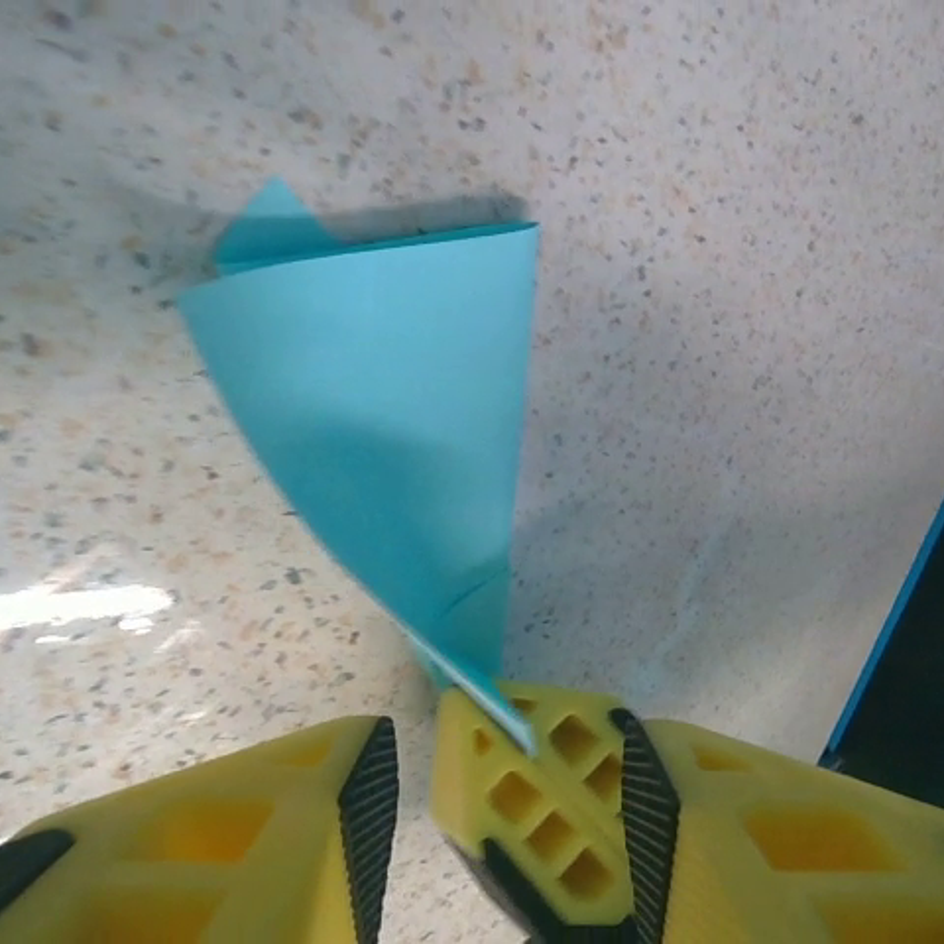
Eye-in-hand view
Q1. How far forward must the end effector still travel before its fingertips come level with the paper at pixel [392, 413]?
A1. Approx. 8.7 centimetres

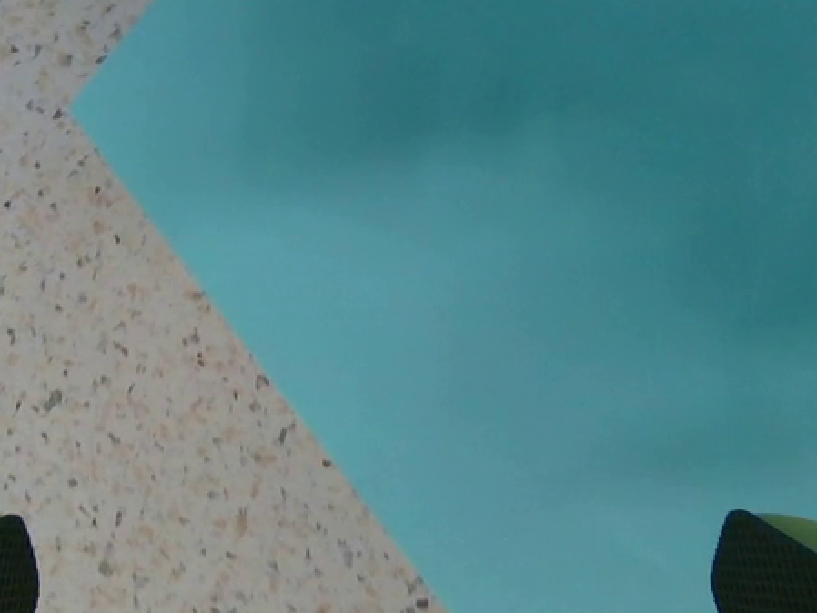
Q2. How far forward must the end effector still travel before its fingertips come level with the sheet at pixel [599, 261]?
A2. Approx. 5.3 centimetres

